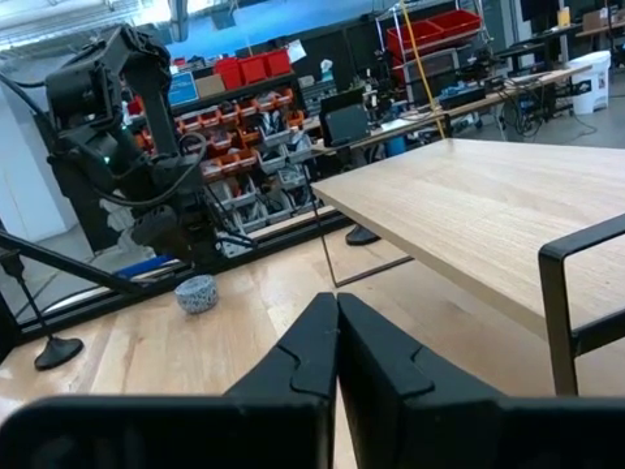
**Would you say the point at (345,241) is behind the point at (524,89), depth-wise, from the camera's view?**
no

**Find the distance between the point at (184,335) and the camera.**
568mm

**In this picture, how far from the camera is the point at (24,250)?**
663mm

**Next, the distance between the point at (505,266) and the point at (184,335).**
463mm

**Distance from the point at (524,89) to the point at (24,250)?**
2923mm

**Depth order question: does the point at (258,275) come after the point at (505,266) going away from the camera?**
yes

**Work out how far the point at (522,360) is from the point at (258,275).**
435mm

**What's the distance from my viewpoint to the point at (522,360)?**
357mm

